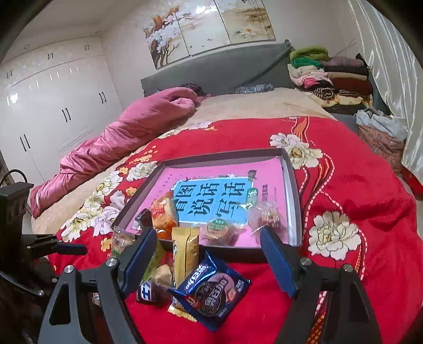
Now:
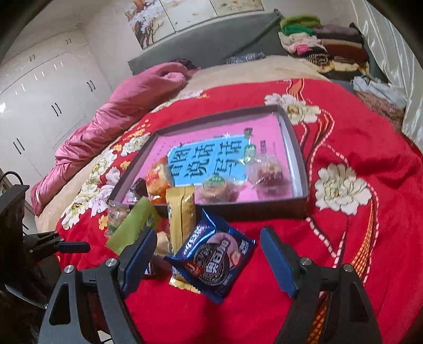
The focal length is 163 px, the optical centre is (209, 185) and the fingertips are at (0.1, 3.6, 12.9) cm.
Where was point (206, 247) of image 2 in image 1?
[206, 285]
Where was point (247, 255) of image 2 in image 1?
[242, 293]
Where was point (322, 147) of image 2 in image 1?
[320, 195]
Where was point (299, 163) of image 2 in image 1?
[297, 211]
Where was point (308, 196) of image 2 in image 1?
[301, 243]
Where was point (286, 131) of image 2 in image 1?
[287, 177]
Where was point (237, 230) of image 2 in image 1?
[234, 270]
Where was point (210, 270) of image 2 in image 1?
[208, 303]
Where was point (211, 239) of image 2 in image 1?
[211, 278]
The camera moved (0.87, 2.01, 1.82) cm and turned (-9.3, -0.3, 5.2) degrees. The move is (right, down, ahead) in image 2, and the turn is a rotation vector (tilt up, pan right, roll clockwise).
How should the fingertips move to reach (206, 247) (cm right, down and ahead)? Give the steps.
In image 1: (206, 285)
Lens distortion: too large to triangulate
Estimated depth ≈ 13.3 cm
Right of the camera ≈ -0.3 cm
Down from the camera ≈ 5.4 cm
From the fingertips = (right, down, depth) − fingertips = (-0.3, 5.4, 13.3) − (0.1, 3.6, 12.9) = (-0.4, 1.8, 0.4) cm
Would the fingertips close on that exact spot? maybe
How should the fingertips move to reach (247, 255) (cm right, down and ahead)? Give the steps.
In image 1: (242, 293)
Lens distortion: too large to triangulate
Estimated depth ≈ 14.2 cm
Right of the camera ≈ 3.6 cm
Down from the camera ≈ 6.7 cm
From the fingertips = (right, down, depth) − fingertips = (3.6, 6.7, 14.2) − (0.1, 3.6, 12.9) = (3.5, 3.1, 1.3) cm
Would the fingertips close on that exact spot? no
